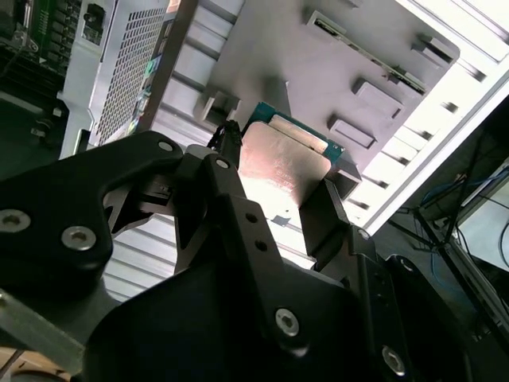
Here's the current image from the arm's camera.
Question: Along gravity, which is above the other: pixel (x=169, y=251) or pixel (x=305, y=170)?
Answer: pixel (x=305, y=170)

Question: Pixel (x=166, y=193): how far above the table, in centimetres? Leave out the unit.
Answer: 25.7

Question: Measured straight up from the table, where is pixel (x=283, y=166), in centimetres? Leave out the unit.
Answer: 22.1

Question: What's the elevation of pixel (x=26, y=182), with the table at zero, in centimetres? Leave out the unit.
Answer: 29.1

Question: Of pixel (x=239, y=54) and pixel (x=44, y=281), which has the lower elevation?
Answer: pixel (x=239, y=54)

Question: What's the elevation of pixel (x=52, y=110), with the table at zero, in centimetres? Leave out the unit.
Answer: 1.5

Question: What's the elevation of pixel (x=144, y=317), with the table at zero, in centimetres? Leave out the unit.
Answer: 31.5

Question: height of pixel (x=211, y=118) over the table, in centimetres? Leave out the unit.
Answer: 3.1

